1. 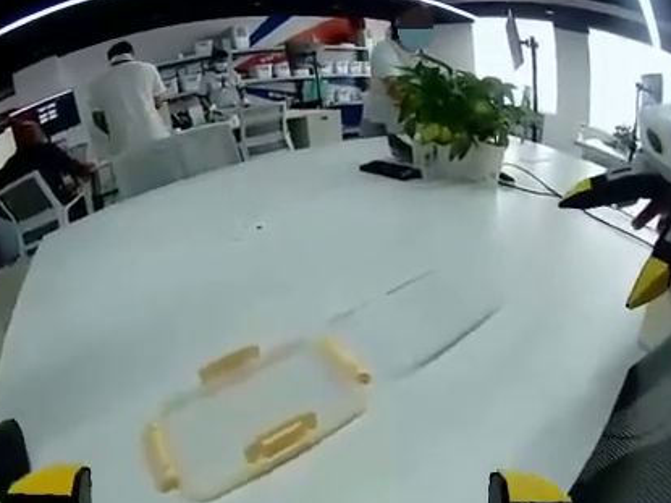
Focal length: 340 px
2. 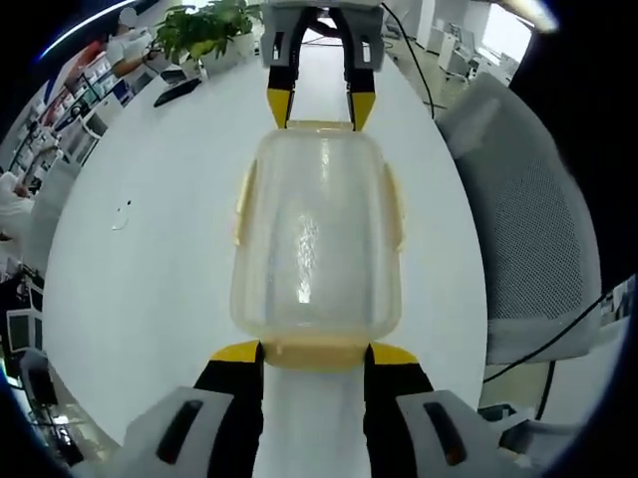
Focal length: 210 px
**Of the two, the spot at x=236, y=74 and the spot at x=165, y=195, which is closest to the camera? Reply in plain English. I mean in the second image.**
The spot at x=165, y=195 is closer to the camera.

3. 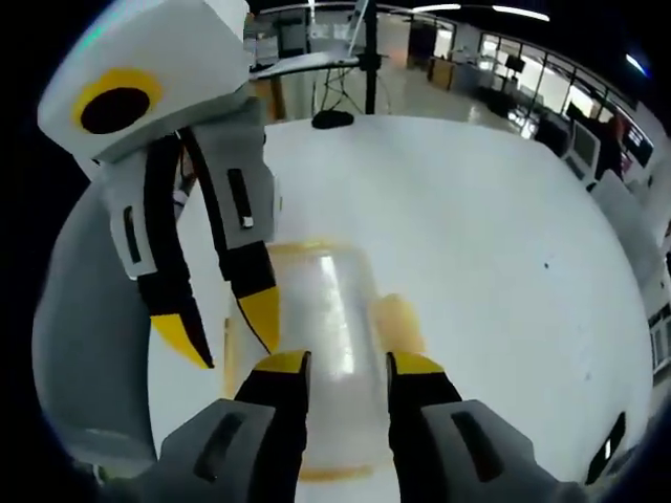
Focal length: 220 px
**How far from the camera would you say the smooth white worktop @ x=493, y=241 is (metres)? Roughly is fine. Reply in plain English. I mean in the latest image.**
It's 0.26 m away.

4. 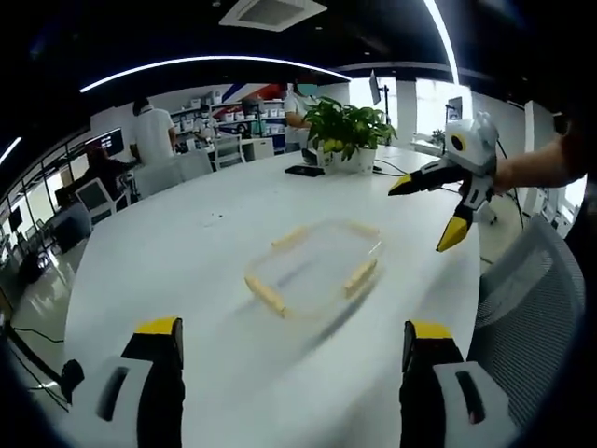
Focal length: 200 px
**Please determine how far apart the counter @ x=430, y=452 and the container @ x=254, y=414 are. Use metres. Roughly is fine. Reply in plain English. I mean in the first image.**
Approximately 0.15 m.

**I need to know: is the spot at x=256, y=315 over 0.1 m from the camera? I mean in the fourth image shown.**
yes

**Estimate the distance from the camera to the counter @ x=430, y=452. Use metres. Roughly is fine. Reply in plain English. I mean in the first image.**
The counter @ x=430, y=452 sits about 0.22 m away.

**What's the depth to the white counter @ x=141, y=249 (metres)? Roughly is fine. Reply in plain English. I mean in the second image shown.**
Somewhere near 0.24 m.

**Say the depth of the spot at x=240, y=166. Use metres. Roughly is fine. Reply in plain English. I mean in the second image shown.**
Roughly 0.28 m from the viewpoint.

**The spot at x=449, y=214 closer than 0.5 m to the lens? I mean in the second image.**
yes

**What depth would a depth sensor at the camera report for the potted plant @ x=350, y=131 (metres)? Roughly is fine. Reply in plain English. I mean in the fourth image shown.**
That's 0.67 m.

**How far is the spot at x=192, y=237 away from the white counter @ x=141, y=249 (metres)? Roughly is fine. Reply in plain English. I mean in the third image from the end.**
Best guess: 0.11 m.

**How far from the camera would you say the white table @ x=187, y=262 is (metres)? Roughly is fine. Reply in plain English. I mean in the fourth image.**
It's roughly 0.33 m from the lens.

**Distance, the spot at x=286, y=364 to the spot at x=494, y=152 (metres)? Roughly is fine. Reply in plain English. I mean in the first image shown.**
The distance is about 0.74 m.

